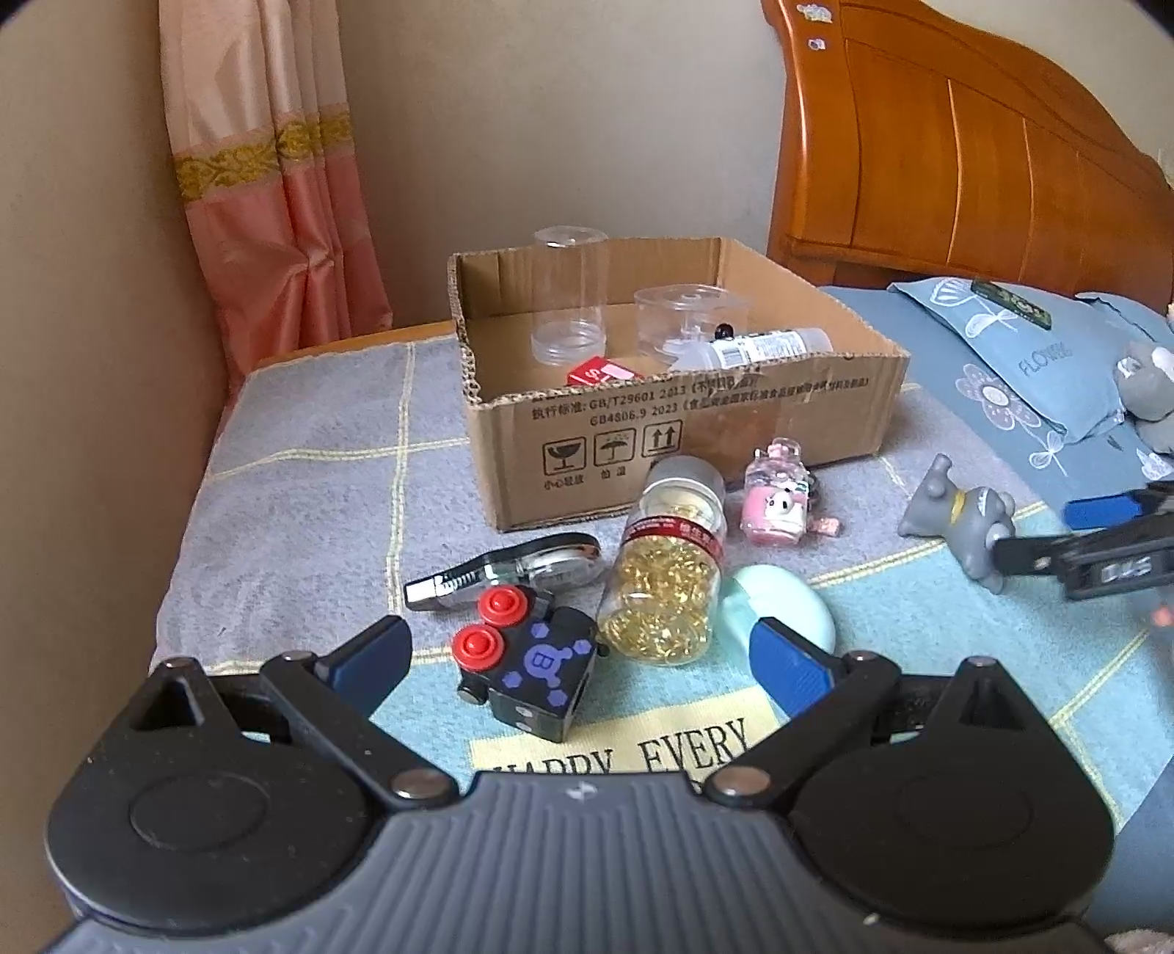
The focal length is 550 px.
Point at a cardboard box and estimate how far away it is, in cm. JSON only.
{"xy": [556, 452], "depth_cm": 24.8}
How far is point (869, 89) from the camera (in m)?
0.640
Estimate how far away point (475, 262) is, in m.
0.410
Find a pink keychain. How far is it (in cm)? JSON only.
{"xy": [780, 488], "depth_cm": 25.4}
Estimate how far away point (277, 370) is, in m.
0.403
